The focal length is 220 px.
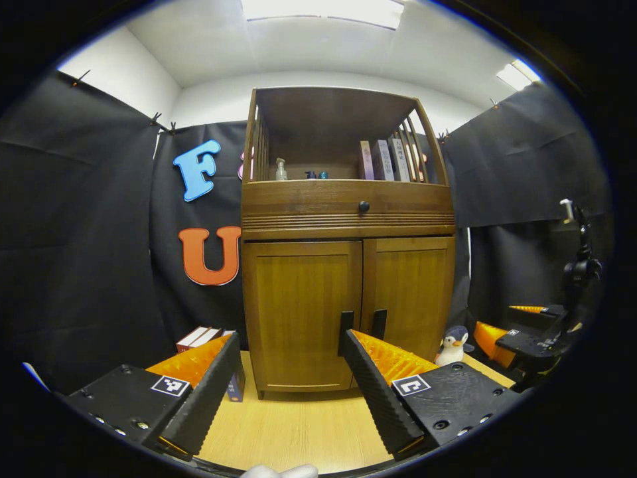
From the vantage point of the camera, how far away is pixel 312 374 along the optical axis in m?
0.452

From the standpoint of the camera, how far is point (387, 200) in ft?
1.529

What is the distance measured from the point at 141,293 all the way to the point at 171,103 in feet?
4.355

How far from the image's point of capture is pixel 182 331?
0.799 metres

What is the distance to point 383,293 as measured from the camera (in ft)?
1.526

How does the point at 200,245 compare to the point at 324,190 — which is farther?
the point at 200,245

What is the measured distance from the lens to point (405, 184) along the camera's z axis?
472 mm

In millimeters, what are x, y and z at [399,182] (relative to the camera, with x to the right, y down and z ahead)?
(198, -152, 470)

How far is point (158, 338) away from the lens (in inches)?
25.54

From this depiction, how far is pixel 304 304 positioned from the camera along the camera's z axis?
446mm

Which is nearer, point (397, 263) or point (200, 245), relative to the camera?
point (397, 263)

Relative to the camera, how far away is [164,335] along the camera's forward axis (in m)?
0.691

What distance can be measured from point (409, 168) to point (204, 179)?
2.868ft

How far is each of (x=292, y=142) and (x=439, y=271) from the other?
759mm

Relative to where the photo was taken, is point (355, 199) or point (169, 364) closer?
point (169, 364)

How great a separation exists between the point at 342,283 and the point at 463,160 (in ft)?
3.881

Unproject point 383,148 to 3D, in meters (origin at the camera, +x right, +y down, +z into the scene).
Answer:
(0.241, -0.366, 0.675)

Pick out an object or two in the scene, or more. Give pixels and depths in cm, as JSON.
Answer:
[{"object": "shoe cabinet", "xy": [348, 265], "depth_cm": 45.5}]
